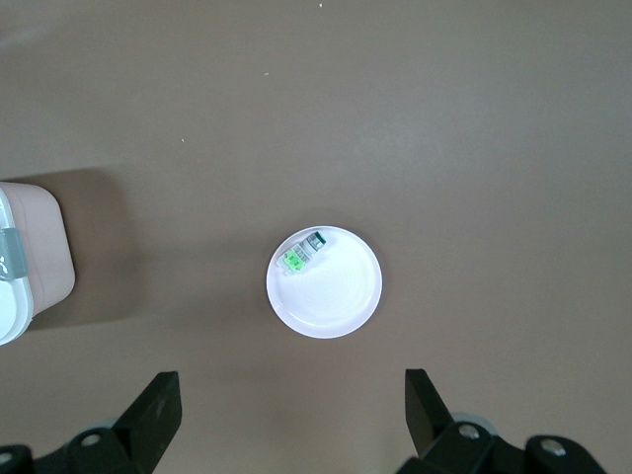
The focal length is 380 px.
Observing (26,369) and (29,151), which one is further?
(26,369)

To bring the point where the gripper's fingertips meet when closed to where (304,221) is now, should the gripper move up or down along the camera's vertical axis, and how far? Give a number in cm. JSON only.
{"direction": "up", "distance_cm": 8.7}

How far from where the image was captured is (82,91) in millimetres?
596

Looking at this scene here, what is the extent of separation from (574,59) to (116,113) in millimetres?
705

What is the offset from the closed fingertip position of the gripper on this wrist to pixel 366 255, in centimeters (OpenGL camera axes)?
(8.8, 3.3, -44.5)

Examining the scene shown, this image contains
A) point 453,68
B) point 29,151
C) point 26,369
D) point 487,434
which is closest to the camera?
point 487,434

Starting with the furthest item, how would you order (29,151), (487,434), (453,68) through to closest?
(29,151) > (453,68) > (487,434)

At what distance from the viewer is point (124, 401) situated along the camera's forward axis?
0.668 meters

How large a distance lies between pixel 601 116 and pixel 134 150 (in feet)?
2.377

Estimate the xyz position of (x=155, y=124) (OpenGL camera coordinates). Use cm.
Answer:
(-25.7, 17.9, -60.0)

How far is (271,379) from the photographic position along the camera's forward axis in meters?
0.653

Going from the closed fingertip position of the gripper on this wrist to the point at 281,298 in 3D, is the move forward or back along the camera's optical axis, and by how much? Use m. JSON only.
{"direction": "forward", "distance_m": 0.463}

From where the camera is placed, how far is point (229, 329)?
0.643m

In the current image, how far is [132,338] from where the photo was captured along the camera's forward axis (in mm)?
651

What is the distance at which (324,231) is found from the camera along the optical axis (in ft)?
1.965

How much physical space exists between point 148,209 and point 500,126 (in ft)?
1.867

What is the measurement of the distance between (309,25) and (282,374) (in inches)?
22.08

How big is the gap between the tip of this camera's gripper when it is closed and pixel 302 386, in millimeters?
526

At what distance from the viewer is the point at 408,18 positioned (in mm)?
564

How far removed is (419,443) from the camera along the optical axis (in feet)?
0.426

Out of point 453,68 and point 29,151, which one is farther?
point 29,151

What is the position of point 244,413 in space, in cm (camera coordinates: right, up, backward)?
(-12.9, -30.5, -66.3)

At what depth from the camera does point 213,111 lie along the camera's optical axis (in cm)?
59.4

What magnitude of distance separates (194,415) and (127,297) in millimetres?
236

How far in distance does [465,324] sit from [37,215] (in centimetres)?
67.9

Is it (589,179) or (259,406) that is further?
(259,406)

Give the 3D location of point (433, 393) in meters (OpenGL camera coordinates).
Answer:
(0.039, -0.052, -0.128)
